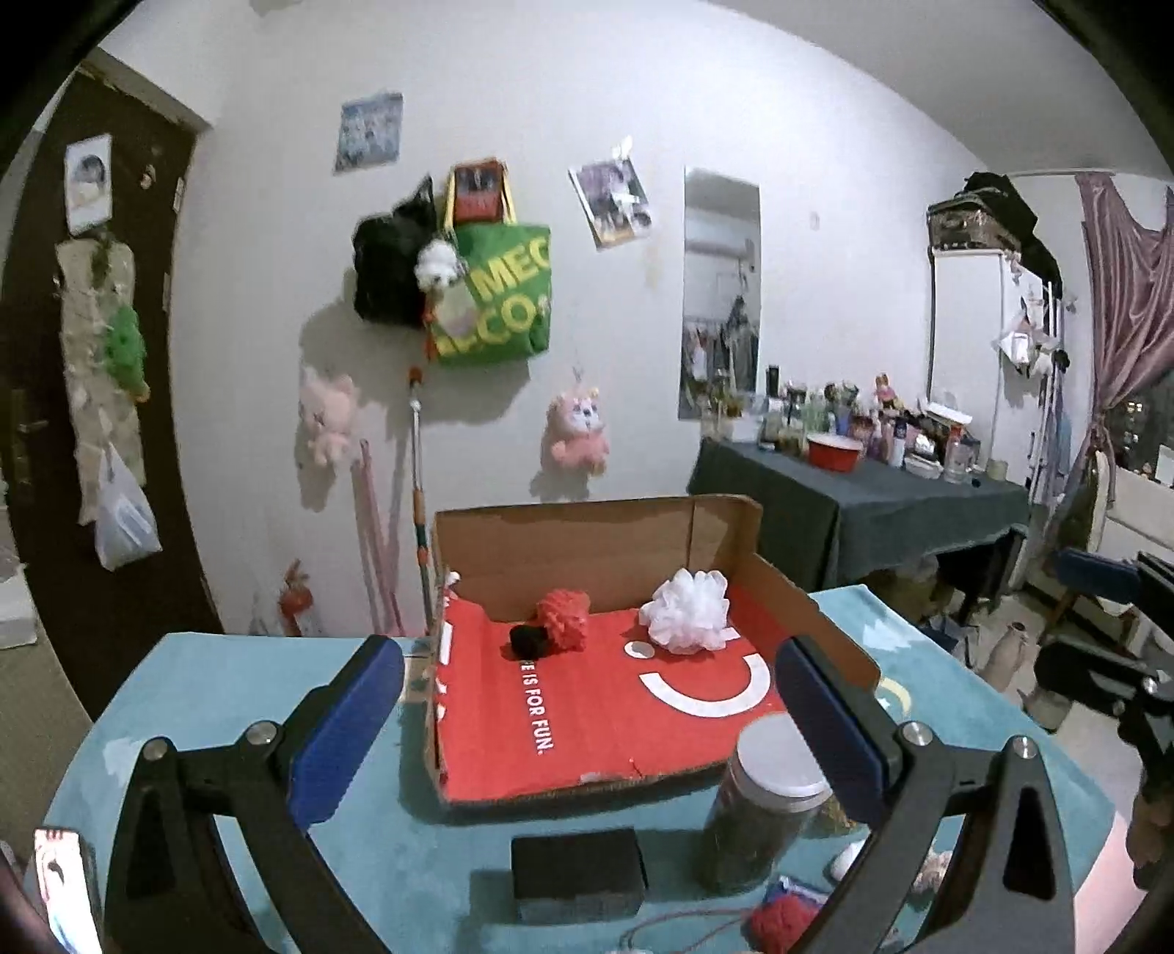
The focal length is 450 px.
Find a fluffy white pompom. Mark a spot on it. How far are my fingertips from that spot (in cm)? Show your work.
Where the fingertips would meet: at (587, 626), depth ≈ 13.1 cm
Fluffy white pompom: at (688, 611), depth ≈ 43.4 cm
Forward = object depth - fingertip depth = 43.4 - 13.1 = 30.3 cm
Right of the fingertips ≈ 10.1 cm
Down from the fingertips ≈ 6.7 cm
Total distance = sqrt(forward^2 + right^2 + down^2) = sqrt(30.3^2 + 10.1^2 + 6.7^2) = 32.6 cm
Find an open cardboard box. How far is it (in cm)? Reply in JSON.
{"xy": [808, 610], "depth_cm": 40.4}
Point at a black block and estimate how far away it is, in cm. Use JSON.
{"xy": [577, 874], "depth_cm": 17.1}
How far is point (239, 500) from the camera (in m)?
1.19
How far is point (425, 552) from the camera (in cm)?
118.6
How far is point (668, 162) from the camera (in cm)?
112.5
